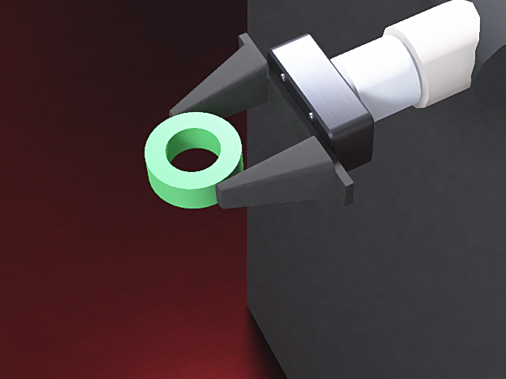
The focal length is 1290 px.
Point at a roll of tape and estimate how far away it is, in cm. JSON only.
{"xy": [185, 138], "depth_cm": 75.1}
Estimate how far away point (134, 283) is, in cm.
199.3
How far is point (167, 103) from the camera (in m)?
2.20
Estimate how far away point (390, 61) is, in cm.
75.3
